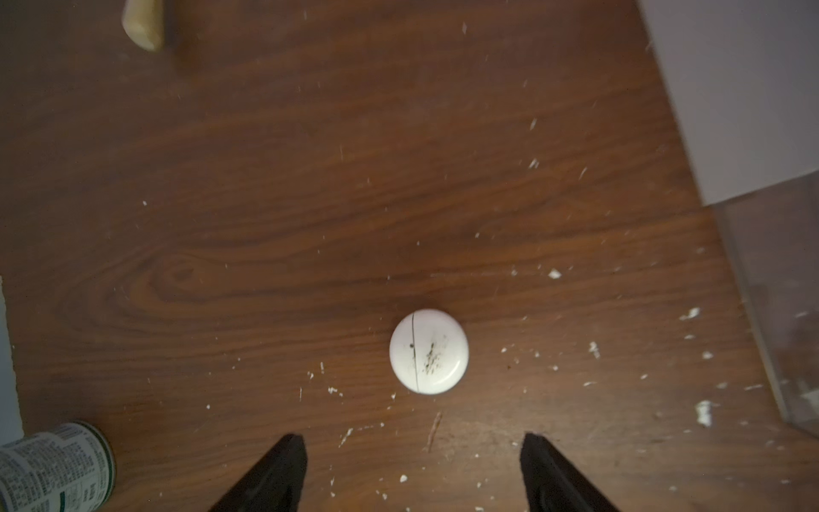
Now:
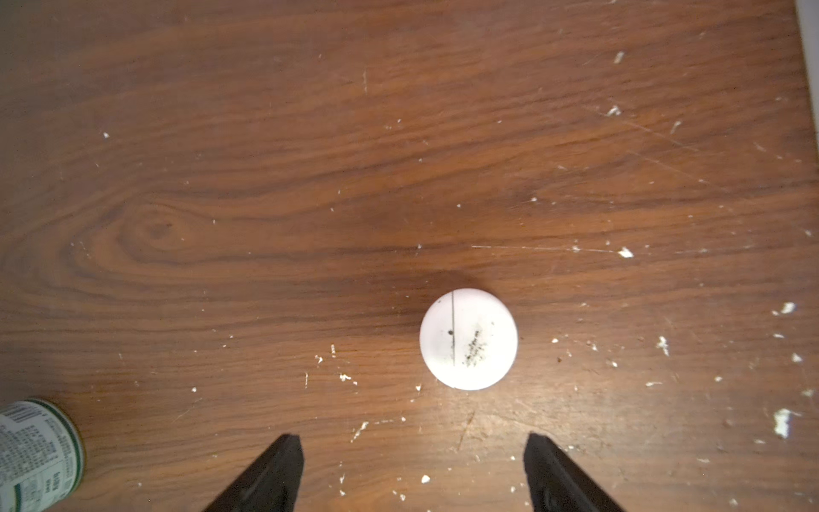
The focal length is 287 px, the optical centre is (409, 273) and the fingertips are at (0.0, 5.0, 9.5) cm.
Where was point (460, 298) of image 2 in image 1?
[418, 317]
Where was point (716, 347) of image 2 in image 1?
[639, 349]
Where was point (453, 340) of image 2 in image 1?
[414, 352]
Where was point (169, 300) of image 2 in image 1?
[189, 331]
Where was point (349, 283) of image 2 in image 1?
[334, 310]
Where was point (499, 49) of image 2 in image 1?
[442, 123]
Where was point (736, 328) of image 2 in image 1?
[653, 332]
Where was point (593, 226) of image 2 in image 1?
[526, 254]
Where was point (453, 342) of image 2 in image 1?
[414, 353]
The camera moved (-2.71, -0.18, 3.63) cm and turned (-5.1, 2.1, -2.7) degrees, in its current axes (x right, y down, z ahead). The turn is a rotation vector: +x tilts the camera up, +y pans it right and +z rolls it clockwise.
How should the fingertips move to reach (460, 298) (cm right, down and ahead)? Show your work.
Match in image 1: (418, 317)
Lens distortion: small
With the camera's turn undone = (418, 317) rotated by (5.1, -2.1, 2.7) degrees = (406, 291)
Shift in x = 406 - 460 = -54 px
Pixels from centre = 406 - 409 = -3 px
Depth = (focal length * move right - pixels from centre * move ahead) / shift = (287 * (-2.71) - (-3) * 3.63) / (-54) = (-777.77 - (-10.89)) / (-54) = -766.88 / (-54) = 14.2 cm
Right of the camera = (x - centre x) * depth / focal length = (460 - 409) * 14.2 / 287 = 2.5 cm
Down from the camera = (y - centre y) * depth / focal length = (298 - 273) * 14.2 / 287 = 1.2 cm
From the fingertips = (right, down, depth) - fingertips = (2.5, 1.2, 14.2) - (0.0, 5.0, 9.5) = (2.5, -3.8, 4.7) cm
Between the fingers? no
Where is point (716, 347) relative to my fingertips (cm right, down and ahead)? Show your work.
Match in image 1: (639, 349)
Lens distortion: small
With the camera's turn undone = (639, 349) rotated by (5.1, -2.1, 2.7) degrees = (615, 330)
Shift in x = 615 - 716 = -101 px
Pixels from centre = 615 - 409 = 206 px
Depth = (focal length * move right - pixels from centre * move ahead) / shift = (287 * (-2.71) - 206 * 3.63) / (-101) = (-777.77 - 747.78) / (-101) = -1525.55 / (-101) = 15.1 cm
Right of the camera: about 16.3 cm
Down from the camera: about 3.6 cm
From the fingertips = (right, down, depth) - fingertips = (16.3, 3.6, 15.1) - (0.0, 5.0, 9.5) = (16.3, -1.4, 5.6) cm
Between the fingers? no
